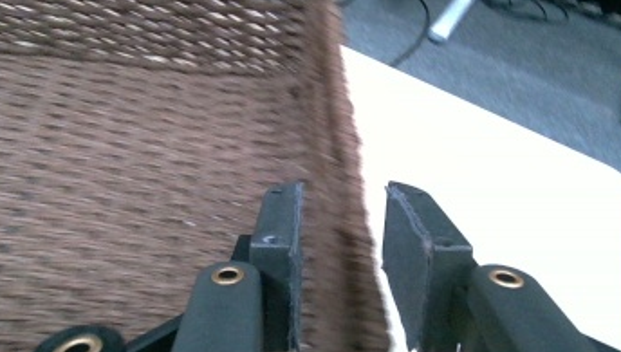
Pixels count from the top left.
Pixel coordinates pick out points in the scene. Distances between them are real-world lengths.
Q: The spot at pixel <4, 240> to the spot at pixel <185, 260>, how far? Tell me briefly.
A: ~106 millimeters
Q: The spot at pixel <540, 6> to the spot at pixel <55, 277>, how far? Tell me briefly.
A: ~2174 millimeters
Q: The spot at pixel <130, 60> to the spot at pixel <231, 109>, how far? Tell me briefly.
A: ~93 millimeters
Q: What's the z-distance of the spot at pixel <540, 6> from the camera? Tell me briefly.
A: Estimated at 1824 millimeters.
